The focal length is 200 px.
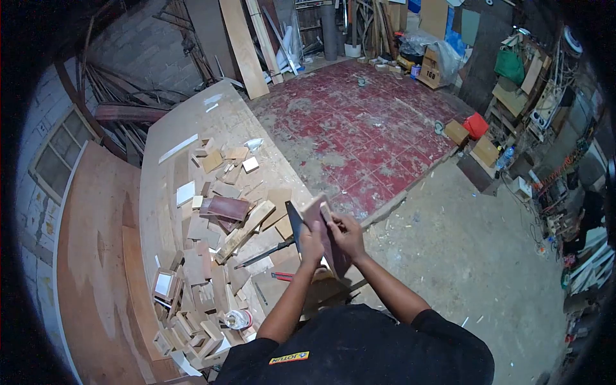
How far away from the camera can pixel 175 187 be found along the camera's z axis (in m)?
1.060

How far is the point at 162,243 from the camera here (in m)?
0.860

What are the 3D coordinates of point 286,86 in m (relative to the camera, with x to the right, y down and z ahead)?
(-0.481, -1.684, 2.585)

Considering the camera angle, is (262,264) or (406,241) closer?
(262,264)

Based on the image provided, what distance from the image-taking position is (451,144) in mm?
1883

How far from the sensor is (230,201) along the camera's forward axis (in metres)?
0.896

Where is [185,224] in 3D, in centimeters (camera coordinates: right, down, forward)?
(-74.0, 14.3, 91.1)

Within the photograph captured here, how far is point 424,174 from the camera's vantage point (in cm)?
172.7

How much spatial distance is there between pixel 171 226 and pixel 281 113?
1877mm

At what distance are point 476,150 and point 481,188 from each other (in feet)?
1.360

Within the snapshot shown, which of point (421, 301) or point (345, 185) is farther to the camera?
point (345, 185)

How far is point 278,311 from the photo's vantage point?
1.382 ft

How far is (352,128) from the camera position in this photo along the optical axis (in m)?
2.028

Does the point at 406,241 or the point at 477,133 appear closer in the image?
the point at 406,241

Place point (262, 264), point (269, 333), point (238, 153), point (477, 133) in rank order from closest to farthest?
point (269, 333), point (262, 264), point (238, 153), point (477, 133)

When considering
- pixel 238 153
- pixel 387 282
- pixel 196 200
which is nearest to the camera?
pixel 387 282

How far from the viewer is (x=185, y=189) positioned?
3.404ft

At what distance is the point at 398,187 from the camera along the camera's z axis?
165.1 cm

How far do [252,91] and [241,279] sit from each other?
8.689 ft

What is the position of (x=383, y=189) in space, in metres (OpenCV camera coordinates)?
(0.560, -0.087, 1.638)

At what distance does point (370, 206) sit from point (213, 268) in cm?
123.6

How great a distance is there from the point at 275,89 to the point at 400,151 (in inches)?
79.90

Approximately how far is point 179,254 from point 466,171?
2.486 m
